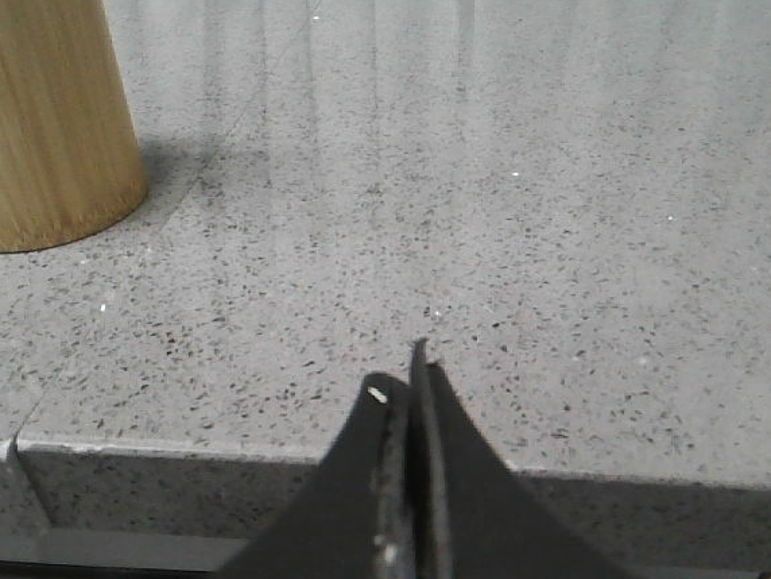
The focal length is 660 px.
**How far away along the pointing direction is the bamboo cylinder at pixel (54, 166) from the gripper fingertips in centimeters?**
14.5 cm.

**Aligning with the bamboo cylinder at pixel (54, 166). Lateral correction? Vertical correction in centimeters?**
Left: 13.1 cm; up: 0.8 cm.

